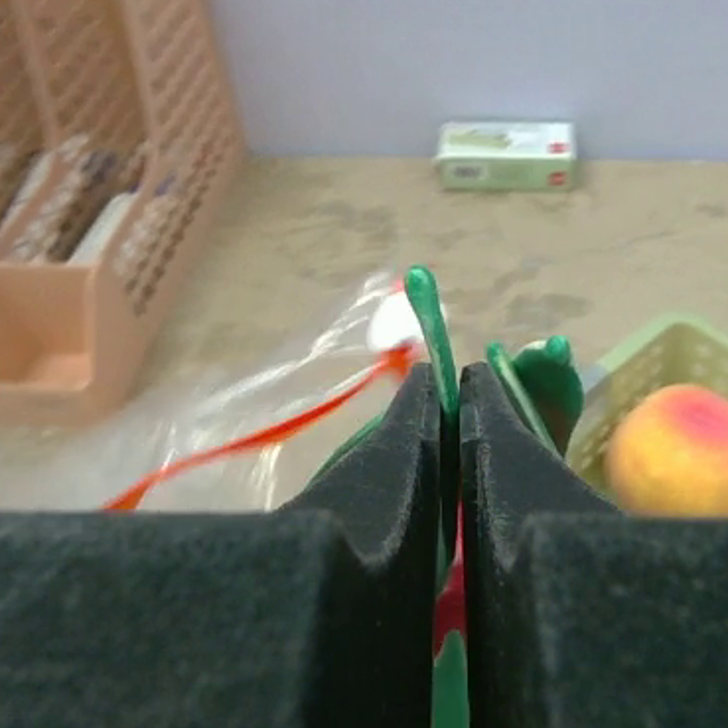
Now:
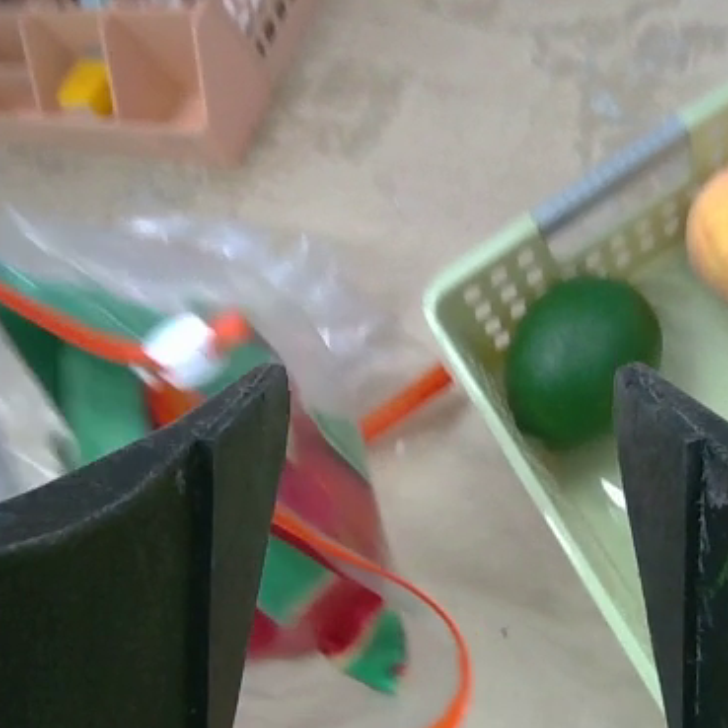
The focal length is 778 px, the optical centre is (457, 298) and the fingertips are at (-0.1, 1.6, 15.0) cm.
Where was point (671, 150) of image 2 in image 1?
[596, 394]
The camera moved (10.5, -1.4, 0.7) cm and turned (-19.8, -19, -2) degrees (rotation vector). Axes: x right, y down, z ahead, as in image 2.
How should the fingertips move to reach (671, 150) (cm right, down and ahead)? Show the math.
Same point in image 1: (596, 394)
Lens distortion: small
With the camera's turn undone = (596, 394) rotated by (19.8, 19, 2) degrees = (899, 125)
Shift in x = 899 − 671 = 228 px
Pixels from centre = 899 − 457 = 442 px
Depth = (focal length × move right − pixels from centre × move ahead) / shift = (778 × 10.5 − 442 × 0.7) / 228 = (8169 − 309.4) / 228 = 7859.6 / 228 = 34.5 cm
Right of the camera = (x − centre x) × depth / focal length = (671 − 457) × 34.5 / 778 = 9.5 cm
Down from the camera = (y − centre y) × depth / focal length = (150 − 298) × 34.5 / 778 = -6.6 cm
Offset = (right, down, depth) − fingertips = (9.5, -6.6, 34.5) − (-0.1, 1.6, 15.0) = (9.6, -8.2, 19.5) cm
Would closing now pinch that exact spot? no
